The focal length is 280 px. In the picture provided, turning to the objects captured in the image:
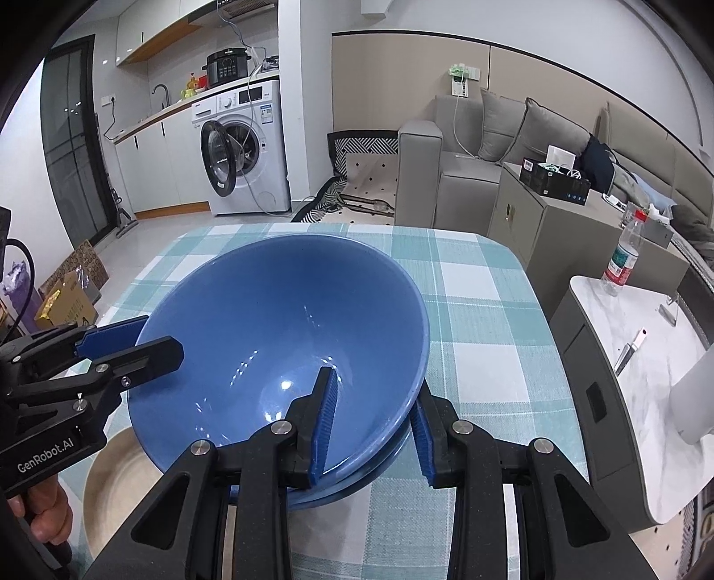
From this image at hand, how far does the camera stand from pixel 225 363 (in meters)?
0.174

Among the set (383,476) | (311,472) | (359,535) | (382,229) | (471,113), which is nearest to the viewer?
(311,472)

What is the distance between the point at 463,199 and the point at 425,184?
0.183 meters

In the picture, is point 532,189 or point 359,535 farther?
point 532,189

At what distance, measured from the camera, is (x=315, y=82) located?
115.1cm

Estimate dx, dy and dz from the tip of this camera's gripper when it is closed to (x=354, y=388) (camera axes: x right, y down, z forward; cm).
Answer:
(-1.0, 1.4, 3.8)

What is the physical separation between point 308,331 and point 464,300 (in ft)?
0.700

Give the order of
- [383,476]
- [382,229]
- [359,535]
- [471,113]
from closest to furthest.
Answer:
[359,535] < [383,476] < [382,229] < [471,113]

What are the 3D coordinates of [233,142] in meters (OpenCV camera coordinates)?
(-0.716, -0.880, 1.113)

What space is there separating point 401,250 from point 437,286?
96 millimetres

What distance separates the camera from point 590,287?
1.626 ft

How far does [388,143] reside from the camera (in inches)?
64.33

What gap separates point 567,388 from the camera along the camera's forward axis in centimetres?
23.0

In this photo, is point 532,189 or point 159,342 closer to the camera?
point 159,342

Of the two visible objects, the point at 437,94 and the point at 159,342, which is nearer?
the point at 159,342

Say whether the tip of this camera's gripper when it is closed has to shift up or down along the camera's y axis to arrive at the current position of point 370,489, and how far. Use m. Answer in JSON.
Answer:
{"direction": "down", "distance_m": 0.102}

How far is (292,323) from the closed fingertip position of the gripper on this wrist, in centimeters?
9.3

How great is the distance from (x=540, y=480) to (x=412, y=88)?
6.444ft

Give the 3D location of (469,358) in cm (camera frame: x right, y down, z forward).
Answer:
(10.3, 5.1, 26.8)

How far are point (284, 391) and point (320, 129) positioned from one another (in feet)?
5.616

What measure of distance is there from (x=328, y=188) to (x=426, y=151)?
2.840ft

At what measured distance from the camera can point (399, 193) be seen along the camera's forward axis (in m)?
1.163

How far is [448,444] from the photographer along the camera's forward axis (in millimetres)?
74

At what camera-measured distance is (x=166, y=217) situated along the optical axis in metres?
1.747

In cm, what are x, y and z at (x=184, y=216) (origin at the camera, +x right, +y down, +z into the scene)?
(-146.6, -73.1, 170.9)

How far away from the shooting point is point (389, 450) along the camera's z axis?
0.313 ft

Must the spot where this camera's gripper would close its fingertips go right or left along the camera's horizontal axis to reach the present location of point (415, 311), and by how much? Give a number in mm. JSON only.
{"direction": "right", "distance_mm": 21}
